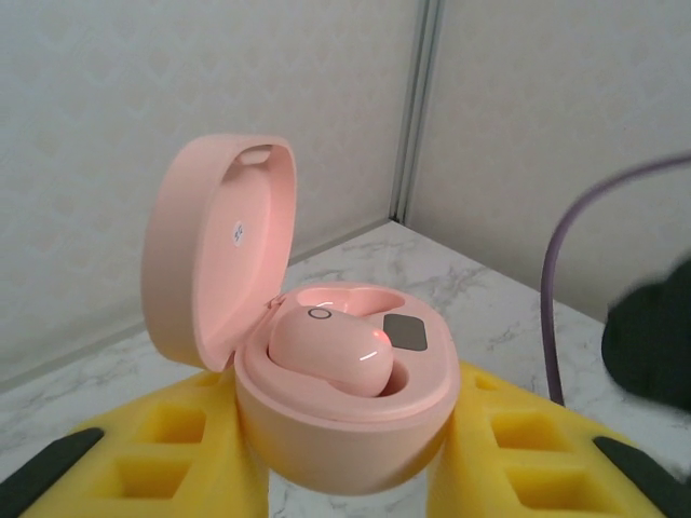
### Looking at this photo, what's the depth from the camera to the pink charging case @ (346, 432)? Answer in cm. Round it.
6cm

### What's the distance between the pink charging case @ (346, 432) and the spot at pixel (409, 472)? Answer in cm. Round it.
2cm

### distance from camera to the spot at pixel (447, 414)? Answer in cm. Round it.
7cm

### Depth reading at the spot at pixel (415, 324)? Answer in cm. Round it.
9cm

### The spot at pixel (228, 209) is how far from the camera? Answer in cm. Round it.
9cm

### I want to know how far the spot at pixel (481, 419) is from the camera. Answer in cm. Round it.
7cm

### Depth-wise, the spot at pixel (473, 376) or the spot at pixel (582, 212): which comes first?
the spot at pixel (473, 376)

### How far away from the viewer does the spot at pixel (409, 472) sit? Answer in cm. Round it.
7cm

